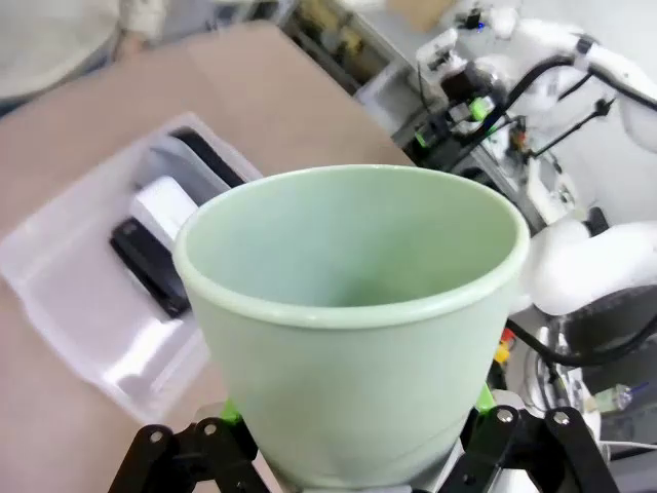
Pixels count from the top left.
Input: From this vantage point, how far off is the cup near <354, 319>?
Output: 0.053 m
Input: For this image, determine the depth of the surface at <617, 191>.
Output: 2.526 m
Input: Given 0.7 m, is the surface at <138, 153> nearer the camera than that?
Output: yes
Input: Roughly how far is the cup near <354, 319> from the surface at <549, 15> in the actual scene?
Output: 3.026 m
